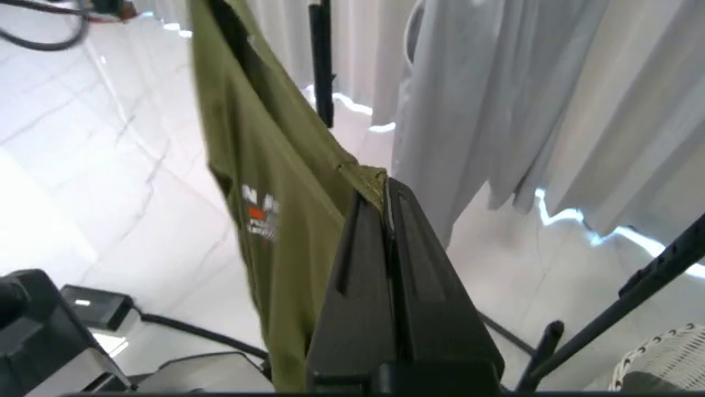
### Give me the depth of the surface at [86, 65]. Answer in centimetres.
It's roughly 212.0 centimetres from the lens.

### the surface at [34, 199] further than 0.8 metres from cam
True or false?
True.

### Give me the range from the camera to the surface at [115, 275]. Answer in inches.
Estimated at 45.0 inches.

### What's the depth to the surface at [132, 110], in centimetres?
179.6 centimetres, roughly.

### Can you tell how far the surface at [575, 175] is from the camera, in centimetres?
The depth is 116.5 centimetres.

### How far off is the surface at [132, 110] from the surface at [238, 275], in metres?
1.207 metres

